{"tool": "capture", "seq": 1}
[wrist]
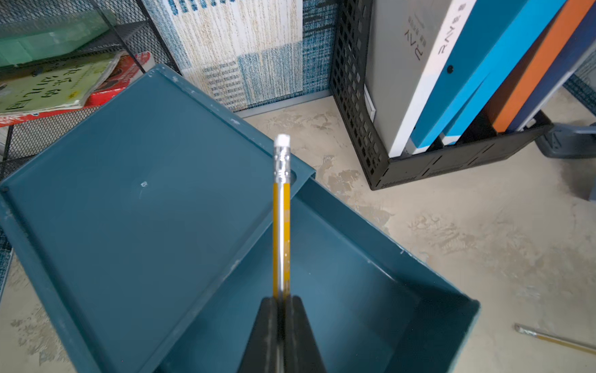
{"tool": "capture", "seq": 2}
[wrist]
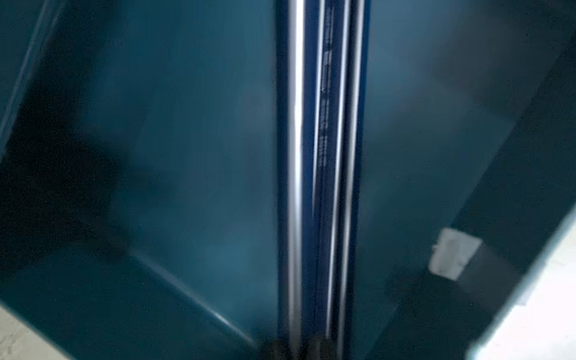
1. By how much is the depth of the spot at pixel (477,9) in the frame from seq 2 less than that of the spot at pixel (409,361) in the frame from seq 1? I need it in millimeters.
22mm
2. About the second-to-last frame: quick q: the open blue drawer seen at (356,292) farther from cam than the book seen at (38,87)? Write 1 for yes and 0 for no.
0
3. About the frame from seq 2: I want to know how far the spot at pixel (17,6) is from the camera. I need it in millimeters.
94mm
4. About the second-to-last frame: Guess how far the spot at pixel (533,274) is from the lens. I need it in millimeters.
345mm
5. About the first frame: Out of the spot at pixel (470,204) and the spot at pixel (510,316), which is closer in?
the spot at pixel (510,316)
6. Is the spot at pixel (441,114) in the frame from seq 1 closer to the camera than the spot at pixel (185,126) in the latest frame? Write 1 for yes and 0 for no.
0
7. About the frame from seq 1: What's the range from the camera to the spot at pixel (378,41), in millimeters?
288mm
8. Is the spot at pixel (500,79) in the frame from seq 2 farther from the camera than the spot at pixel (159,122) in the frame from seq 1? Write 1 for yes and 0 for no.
0
